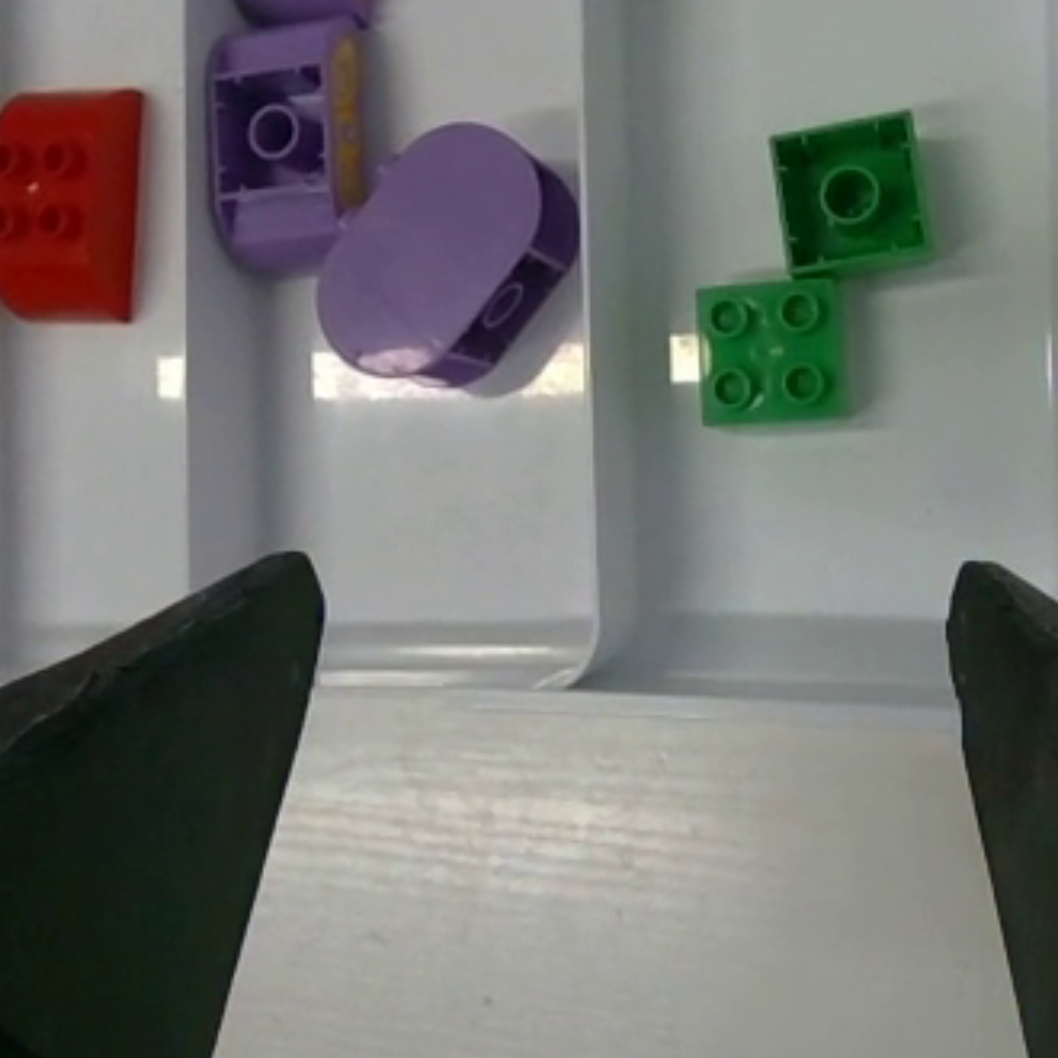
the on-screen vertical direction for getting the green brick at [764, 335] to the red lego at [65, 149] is up
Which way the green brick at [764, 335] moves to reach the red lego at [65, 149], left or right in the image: left.
